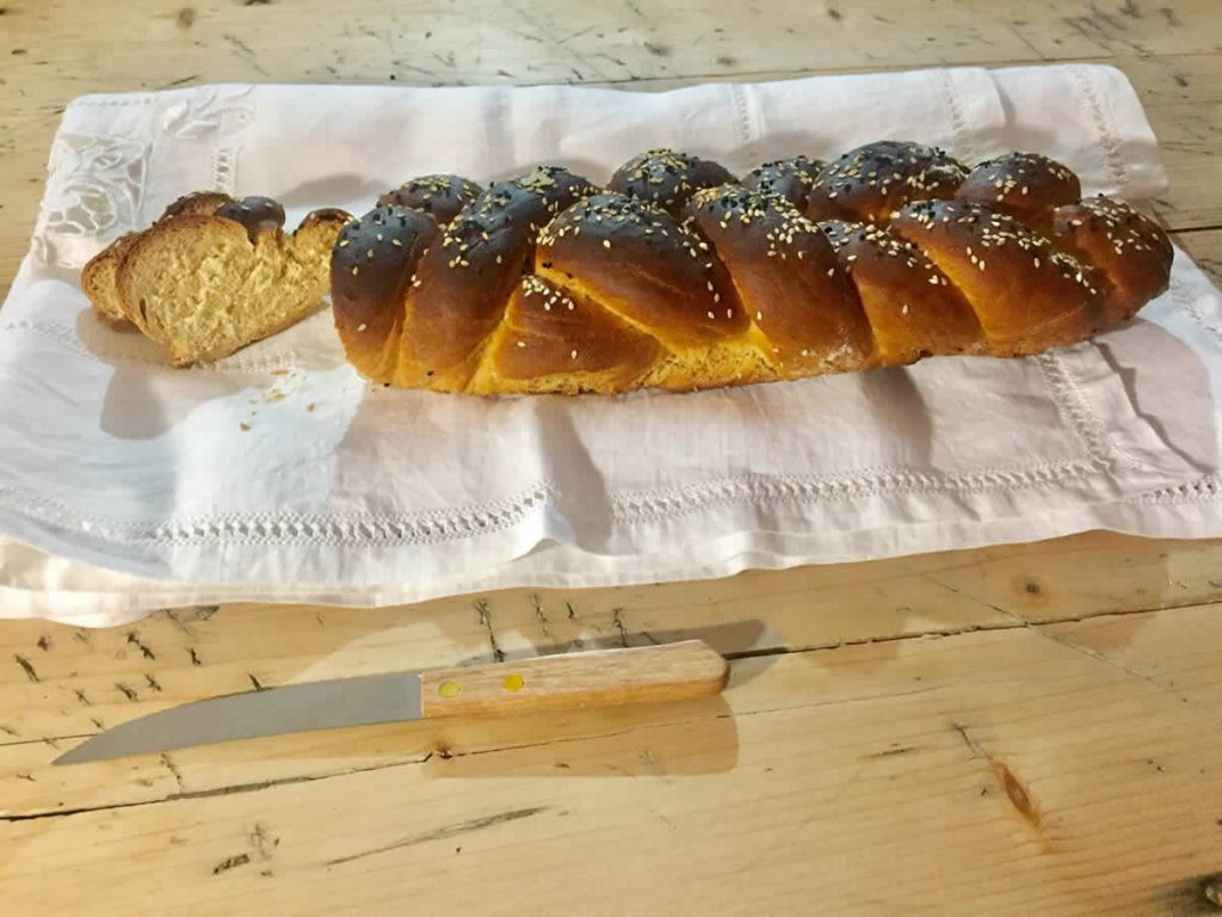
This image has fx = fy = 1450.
Q1. Tell me the actual length of the kitchen knife at 421,699. [millimetres]
A1. approximately 233 millimetres

Q2. how long is the golden brown bread crust at 742,275
[millimetres]
A2. approximately 323 millimetres

Q3. Need to know how long the bread slice at 213,277 is before moving on. [millimetres]
A3. approximately 100 millimetres

